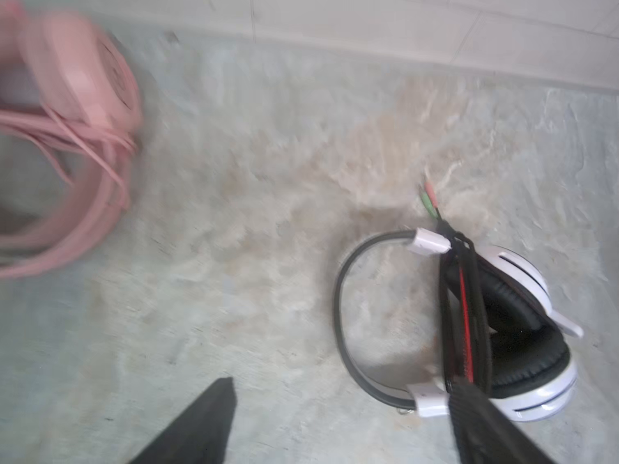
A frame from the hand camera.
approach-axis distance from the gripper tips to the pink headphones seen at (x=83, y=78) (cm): 20
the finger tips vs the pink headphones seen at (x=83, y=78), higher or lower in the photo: lower
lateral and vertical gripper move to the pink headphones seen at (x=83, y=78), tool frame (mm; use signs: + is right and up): -206, 93
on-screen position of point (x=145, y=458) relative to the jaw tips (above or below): below
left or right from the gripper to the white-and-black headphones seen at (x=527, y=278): right
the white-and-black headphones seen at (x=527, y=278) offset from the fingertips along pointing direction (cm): 15
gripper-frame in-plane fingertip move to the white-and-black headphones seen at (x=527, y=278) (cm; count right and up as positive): 18, -6
